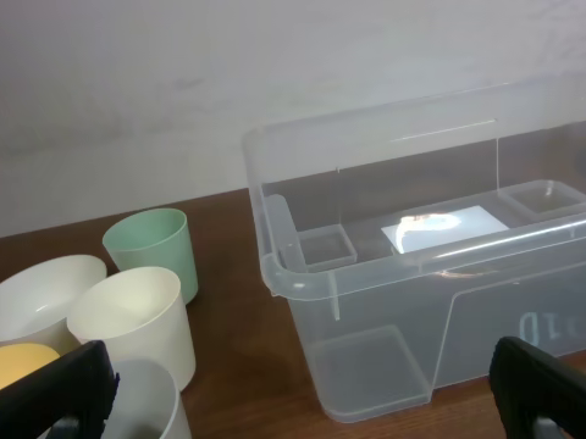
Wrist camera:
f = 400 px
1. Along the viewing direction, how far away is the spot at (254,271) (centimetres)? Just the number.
44
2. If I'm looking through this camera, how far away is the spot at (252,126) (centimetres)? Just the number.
60
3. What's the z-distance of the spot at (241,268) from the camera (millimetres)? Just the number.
448
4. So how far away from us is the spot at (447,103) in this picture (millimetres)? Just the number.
422
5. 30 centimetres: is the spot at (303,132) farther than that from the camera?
yes
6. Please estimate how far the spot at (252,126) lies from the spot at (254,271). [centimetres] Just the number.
26
